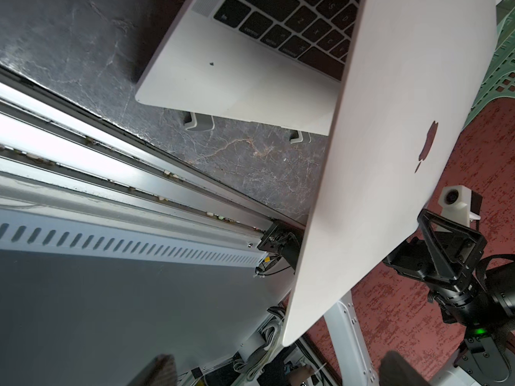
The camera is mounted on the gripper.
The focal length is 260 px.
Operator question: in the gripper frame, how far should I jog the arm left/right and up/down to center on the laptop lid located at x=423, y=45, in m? You'd move 0.07 meters to the right and 0.10 meters up.
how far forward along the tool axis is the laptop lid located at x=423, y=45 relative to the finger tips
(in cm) Around 8 centimeters to go.
